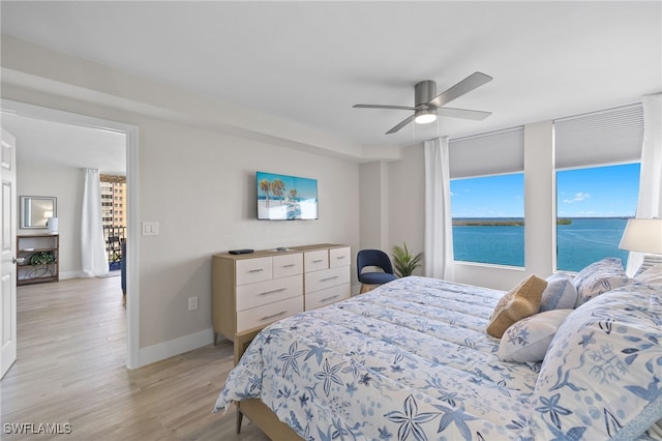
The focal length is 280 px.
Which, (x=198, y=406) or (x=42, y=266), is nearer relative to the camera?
(x=198, y=406)

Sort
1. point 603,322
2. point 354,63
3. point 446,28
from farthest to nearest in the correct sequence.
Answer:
point 354,63 → point 446,28 → point 603,322

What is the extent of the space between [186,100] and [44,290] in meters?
5.01

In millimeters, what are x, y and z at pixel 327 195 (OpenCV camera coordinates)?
(-56, -395, 4340)

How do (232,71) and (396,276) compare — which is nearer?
(232,71)

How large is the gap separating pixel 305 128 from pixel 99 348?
3.22 meters

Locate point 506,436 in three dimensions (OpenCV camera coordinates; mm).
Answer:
(525, 646, 833)

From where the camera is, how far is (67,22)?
164 cm

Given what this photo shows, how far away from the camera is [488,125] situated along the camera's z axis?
11.4 ft

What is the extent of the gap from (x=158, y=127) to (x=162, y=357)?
7.13ft

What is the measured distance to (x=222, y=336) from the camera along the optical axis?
9.89ft

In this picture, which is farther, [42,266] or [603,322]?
[42,266]

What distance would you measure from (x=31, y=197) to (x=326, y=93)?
264 inches

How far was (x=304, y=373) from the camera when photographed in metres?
1.32

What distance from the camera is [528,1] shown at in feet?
4.87

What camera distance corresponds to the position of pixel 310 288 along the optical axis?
3447 mm

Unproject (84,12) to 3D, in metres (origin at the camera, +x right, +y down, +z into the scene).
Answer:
(-1.39, -1.16, 1.56)

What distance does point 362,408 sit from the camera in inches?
42.6

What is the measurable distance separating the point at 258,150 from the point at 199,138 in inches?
27.7

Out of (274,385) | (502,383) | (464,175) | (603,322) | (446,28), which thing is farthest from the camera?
(464,175)

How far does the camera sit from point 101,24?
1652 mm

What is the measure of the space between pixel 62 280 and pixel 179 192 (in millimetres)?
5246

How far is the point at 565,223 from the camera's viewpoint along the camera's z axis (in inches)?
134
